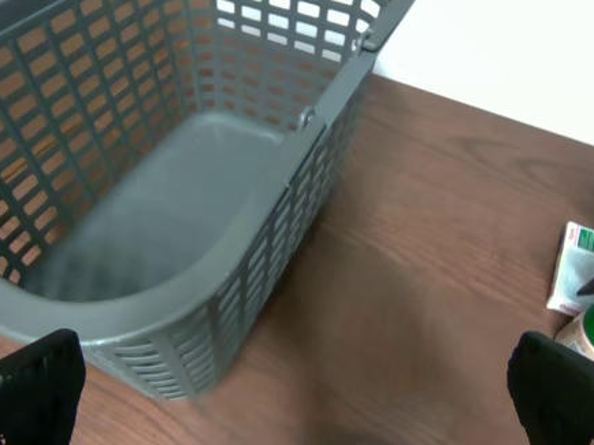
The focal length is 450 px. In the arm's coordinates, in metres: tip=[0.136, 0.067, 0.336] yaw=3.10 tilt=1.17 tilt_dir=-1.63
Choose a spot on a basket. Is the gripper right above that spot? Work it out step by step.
Basket: pixel (106, 111)
Where the gripper would land: below the image
Error right in the image: about -0.192 m
Error up in the image: about 0.344 m
Image right, in the arm's axes = (cos(yaw), sin(yaw)) = (cos(3.10), sin(3.10)) = (-0.999, 0.042)
Image up, in the arm's axes = (-sin(yaw), cos(yaw)) = (-0.042, -0.999)
Move = error right * image right + error up * image up = -0.192 * (-0.999, 0.042) + 0.344 * (-0.042, -0.999) = (0.177, -0.352) m
Goal = tip + move = (0.136, 0.067) + (0.177, -0.352) = (0.313, -0.285) m
Distance to move = sqrt(0.177^2 + (-0.352)^2) = 0.394 m
Lined up (within 0.02 m)? 0.394 >= 0.02, so no
